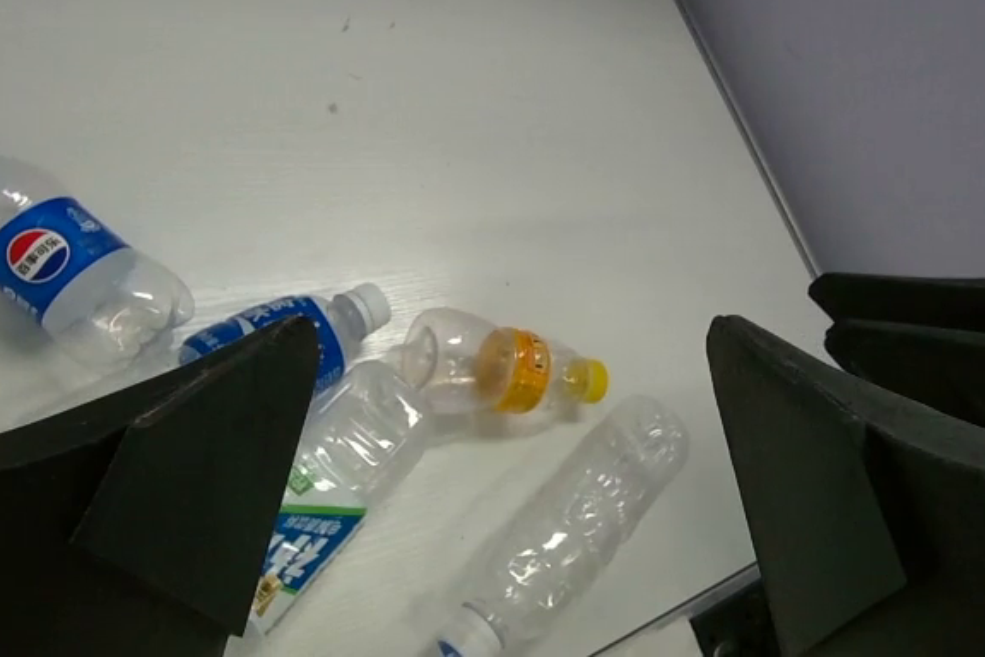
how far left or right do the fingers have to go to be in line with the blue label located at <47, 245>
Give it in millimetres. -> Left 232 mm.
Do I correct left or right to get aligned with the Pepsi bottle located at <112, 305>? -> Left.
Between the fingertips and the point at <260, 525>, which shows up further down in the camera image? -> The point at <260, 525>.
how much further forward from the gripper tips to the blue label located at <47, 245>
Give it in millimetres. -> 126 mm.
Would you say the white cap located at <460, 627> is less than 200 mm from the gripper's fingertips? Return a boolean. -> False
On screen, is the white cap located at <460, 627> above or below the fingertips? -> Below.
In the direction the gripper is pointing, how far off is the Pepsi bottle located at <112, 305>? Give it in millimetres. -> 109 mm.
